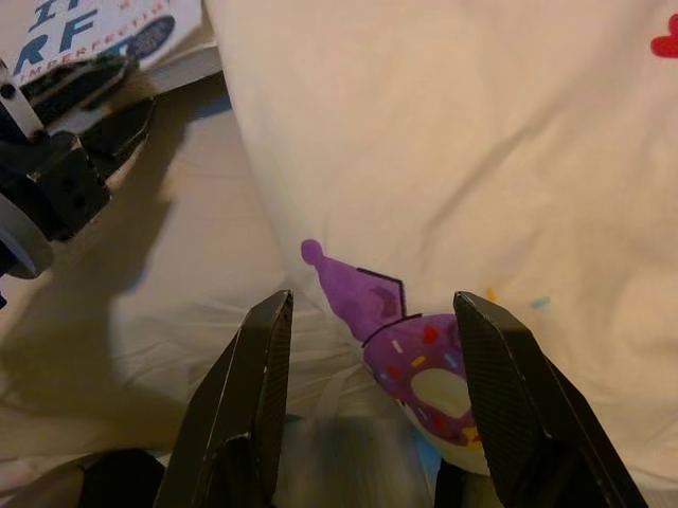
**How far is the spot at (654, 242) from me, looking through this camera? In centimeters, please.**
15.1 cm.

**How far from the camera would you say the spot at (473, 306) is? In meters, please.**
0.103 m.

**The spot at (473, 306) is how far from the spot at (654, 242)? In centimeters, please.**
9.5 cm.

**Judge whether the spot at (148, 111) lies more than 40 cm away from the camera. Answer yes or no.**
No.

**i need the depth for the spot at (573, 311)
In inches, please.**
6.1 in.

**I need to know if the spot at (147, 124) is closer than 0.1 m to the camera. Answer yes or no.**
No.

